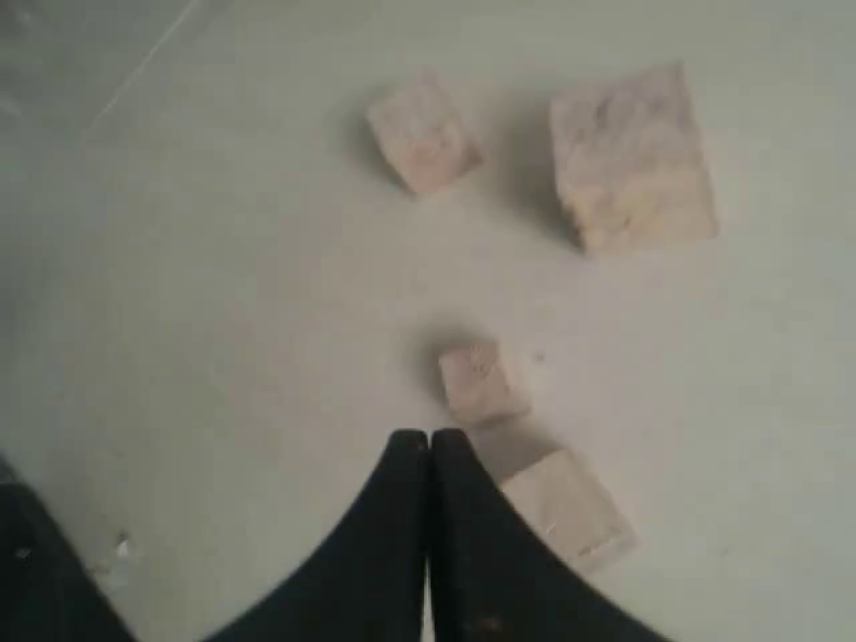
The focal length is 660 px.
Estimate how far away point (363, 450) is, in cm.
45.0
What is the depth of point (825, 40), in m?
0.42
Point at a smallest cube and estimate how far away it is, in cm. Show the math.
Position in the image: (486, 391)
Edges: (476, 343), (492, 419)
Size in the image = √((492 − 476)² + (419 − 343)²) = 78 px
Real size ≈ 4.7 cm
Depth = focal length × real size / size in the image = 660 × 4.7 / 78 = 39.8 cm
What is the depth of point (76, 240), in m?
0.73
